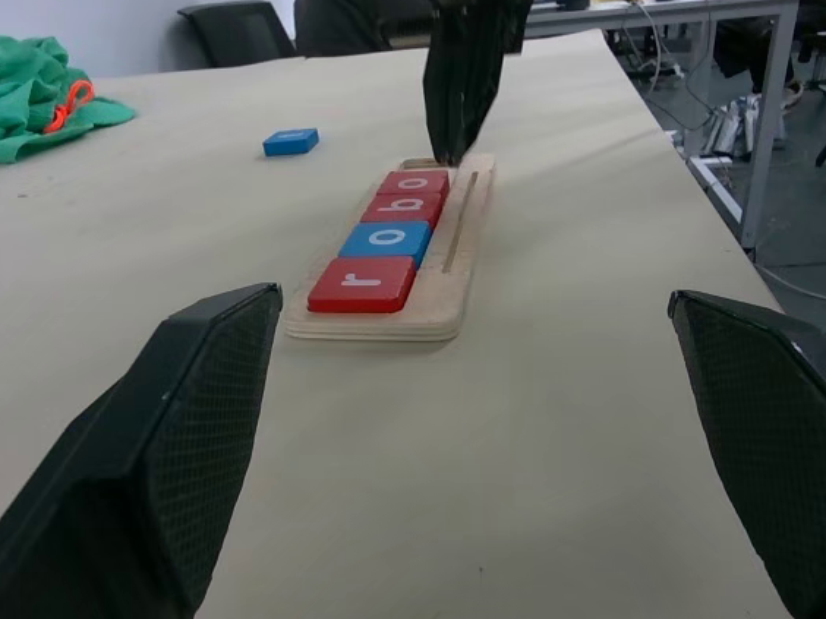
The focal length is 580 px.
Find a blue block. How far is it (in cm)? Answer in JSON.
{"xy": [290, 142], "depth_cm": 37.5}
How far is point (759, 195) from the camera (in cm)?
133.9
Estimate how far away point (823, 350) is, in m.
0.069
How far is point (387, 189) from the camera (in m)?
0.258
